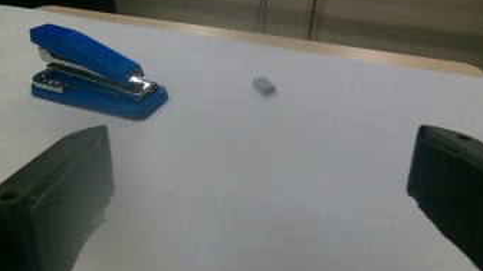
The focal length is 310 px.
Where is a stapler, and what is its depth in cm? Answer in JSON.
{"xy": [91, 79], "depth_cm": 28.7}
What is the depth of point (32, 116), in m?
0.274
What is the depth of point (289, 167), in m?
0.224
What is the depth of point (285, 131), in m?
0.260
